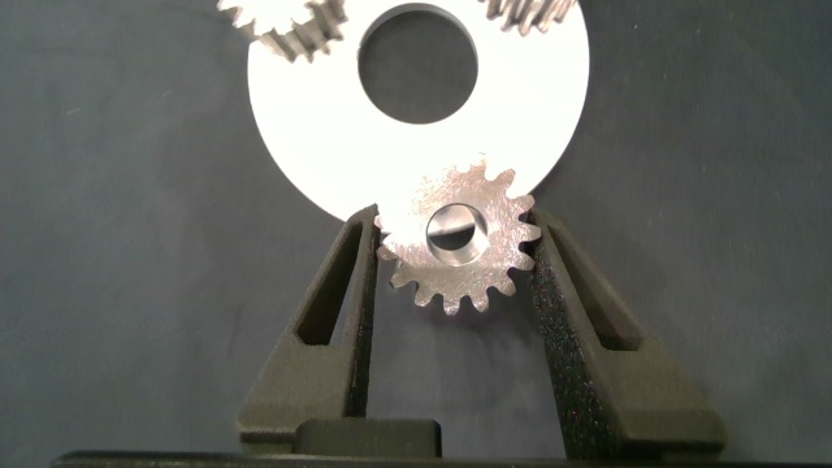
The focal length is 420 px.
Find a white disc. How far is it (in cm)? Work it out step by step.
Pixel: (351, 155)
Opposite edges: (257, 122), (586, 78)
Span in the image = √((586 - 257)² + (122 - 78)²) = 332 px
Actual span ≈ 13.8 cm
Depth = focal length · actual span / span in the image = 420 · 13.8 / 332 = 17.5 cm
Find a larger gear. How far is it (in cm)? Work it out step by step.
Pixel: (455, 273)
Opposite edges: (435, 177), (488, 301)
Span in the image = √((488 - 435)² + (301 - 177)²) = 135 px
Actual span ≈ 3.4 cm
Depth = focal length · actual span / span in the image = 420 · 3.4 / 135 = 10.6 cm
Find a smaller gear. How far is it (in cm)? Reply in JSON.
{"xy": [295, 30], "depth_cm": 15.6}
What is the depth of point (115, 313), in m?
0.18
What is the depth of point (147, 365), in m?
0.18
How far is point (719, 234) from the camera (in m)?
0.18
